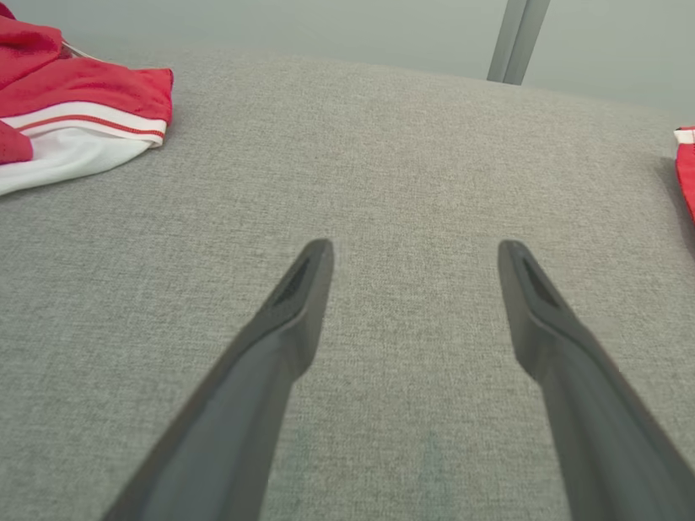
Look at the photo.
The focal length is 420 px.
Of pixel (134, 30) and pixel (591, 489), the more remote from the camera is pixel (134, 30).
In the real scene, pixel (134, 30) and pixel (591, 489) are separated by eighty-seven centimetres, point to point.
Relative to the camera, pixel (286, 232) sits at a depth of twenty-one centimetres.
Pixel (496, 310) has a depth from the camera of nineteen centimetres.
